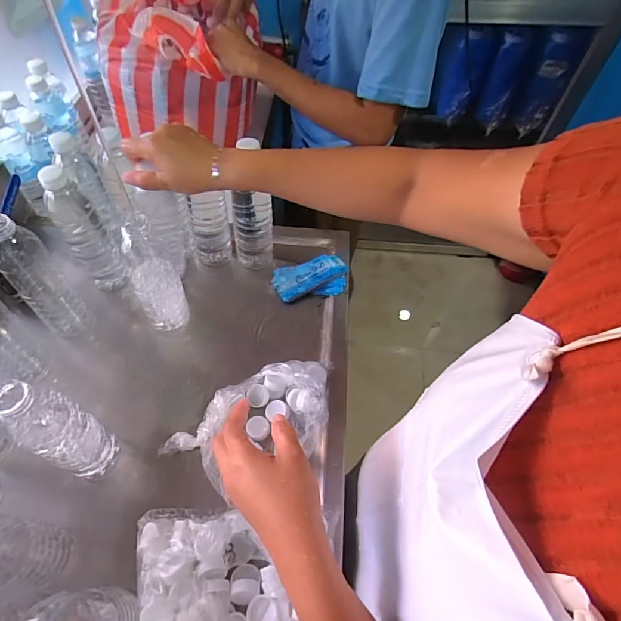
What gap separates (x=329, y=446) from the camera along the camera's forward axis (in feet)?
1.667

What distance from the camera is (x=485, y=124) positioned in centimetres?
235.9

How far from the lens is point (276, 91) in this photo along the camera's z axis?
684mm

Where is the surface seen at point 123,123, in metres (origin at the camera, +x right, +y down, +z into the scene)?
(-0.406, -0.401, 0.835)

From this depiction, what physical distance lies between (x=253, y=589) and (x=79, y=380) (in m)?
0.398

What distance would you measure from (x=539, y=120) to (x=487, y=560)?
266.8cm

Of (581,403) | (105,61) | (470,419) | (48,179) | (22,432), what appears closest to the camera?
(581,403)

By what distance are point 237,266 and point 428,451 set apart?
467 millimetres

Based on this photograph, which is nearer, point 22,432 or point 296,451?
point 296,451

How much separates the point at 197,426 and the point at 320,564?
11.15 inches

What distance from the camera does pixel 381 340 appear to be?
1686 mm

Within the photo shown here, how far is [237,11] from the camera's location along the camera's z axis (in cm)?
78.1

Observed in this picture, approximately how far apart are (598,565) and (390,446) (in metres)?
0.228

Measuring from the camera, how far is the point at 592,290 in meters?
0.243

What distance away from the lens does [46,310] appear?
550 millimetres

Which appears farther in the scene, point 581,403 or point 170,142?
point 170,142

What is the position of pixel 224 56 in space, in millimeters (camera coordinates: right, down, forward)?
(-149, -428, 671)

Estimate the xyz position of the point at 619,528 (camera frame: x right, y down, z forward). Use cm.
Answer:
(13.3, 9.5, 17.8)

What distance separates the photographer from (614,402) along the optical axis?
0.699 feet

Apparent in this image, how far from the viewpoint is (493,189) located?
333mm

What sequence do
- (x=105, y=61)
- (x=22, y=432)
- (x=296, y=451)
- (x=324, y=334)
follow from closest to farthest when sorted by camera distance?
(x=296, y=451) → (x=22, y=432) → (x=324, y=334) → (x=105, y=61)

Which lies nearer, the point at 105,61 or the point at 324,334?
the point at 324,334

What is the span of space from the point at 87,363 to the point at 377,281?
4.546ft
